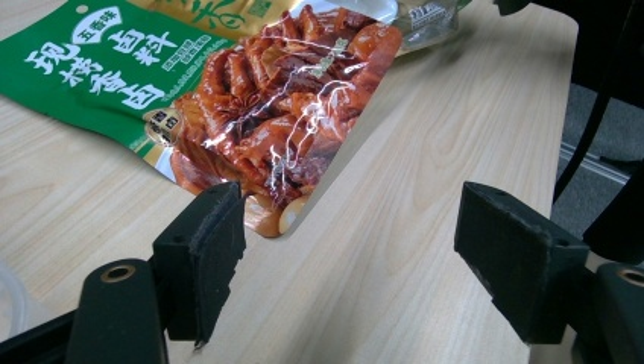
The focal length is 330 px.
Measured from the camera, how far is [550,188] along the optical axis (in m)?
0.20

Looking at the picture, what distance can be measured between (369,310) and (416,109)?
0.15 meters

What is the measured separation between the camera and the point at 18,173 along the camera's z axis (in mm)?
170

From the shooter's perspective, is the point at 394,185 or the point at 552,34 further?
the point at 552,34

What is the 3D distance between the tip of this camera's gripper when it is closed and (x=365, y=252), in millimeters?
60

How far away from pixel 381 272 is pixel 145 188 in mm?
129

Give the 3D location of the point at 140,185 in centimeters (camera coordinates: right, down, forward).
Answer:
(-9.6, 0.2, 17.4)

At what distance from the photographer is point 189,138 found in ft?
0.59

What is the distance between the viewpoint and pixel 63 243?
0.15 m

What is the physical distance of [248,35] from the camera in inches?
8.65

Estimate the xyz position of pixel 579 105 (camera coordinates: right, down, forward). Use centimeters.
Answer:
(102.9, -30.8, 130.8)

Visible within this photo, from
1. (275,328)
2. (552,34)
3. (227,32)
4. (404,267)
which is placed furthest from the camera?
(552,34)

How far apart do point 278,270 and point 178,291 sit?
0.09 meters

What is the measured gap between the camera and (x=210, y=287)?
0.07m

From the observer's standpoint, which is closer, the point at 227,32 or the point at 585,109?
the point at 227,32

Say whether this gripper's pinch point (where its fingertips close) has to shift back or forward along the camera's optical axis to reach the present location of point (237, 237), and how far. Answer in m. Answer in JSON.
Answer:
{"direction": "back", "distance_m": 0.021}

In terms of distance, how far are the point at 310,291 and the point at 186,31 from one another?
0.19 meters

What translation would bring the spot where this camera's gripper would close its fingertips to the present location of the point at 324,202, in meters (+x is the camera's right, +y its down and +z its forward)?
(-0.008, 0.004, 0.066)

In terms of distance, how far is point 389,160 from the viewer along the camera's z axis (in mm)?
204

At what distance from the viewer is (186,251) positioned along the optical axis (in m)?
0.07

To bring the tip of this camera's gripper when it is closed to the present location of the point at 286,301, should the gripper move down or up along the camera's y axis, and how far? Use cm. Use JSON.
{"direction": "down", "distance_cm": 4.5}

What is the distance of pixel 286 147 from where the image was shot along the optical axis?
0.599 ft

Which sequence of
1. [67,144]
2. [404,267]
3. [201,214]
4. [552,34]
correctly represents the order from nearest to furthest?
1. [201,214]
2. [404,267]
3. [67,144]
4. [552,34]

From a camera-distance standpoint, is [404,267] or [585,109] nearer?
[404,267]

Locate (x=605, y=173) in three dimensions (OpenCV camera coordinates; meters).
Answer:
(0.937, -0.029, 1.082)

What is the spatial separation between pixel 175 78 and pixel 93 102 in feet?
0.16

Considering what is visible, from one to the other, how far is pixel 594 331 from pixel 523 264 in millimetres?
16
